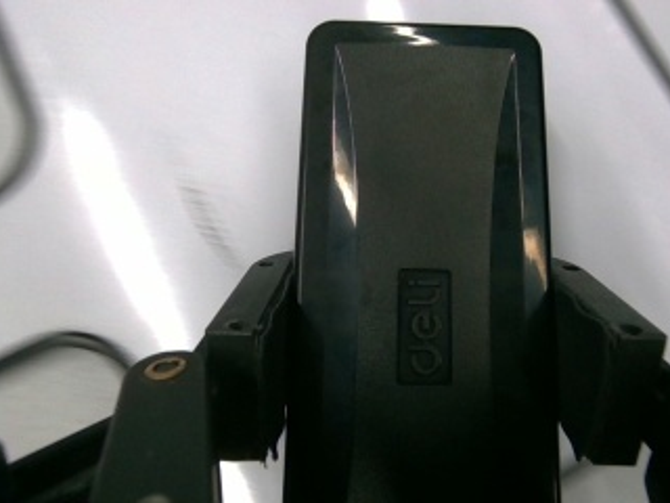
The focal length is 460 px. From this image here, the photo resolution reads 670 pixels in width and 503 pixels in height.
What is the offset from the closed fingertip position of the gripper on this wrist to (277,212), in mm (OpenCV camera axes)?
(-31, -16, 5)

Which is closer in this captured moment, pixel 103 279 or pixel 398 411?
pixel 398 411

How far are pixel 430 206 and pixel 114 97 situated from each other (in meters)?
0.093

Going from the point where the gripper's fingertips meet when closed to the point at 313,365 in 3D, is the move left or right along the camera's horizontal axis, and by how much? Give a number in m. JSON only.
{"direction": "left", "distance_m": 0.020}

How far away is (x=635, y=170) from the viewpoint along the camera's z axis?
117mm

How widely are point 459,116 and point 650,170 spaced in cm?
7.2

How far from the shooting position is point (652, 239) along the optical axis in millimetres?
113

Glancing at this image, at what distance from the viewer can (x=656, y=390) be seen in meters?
0.058

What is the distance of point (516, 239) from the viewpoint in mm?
76

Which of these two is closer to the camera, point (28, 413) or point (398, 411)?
point (398, 411)

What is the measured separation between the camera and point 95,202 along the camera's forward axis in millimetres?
118

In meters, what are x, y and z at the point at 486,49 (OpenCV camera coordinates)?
(0.028, -0.037, 0.082)

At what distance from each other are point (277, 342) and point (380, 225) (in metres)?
0.026

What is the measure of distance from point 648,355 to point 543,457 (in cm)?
2.4

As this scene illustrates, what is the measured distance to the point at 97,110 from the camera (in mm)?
122

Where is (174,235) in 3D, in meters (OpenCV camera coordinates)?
(-0.040, -0.004, 0.116)

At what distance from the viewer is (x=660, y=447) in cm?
5.8

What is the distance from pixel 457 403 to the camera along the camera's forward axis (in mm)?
72

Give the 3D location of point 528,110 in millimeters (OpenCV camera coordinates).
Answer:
(35, -26, 80)

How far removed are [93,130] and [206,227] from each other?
40mm

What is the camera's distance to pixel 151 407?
0.053 meters

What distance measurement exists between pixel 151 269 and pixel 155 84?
0.049 metres

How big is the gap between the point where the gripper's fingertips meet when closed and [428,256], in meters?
0.035

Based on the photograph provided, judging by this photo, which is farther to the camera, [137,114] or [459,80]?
[137,114]

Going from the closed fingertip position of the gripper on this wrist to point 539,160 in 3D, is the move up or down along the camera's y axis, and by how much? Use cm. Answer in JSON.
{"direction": "up", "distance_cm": 2.3}
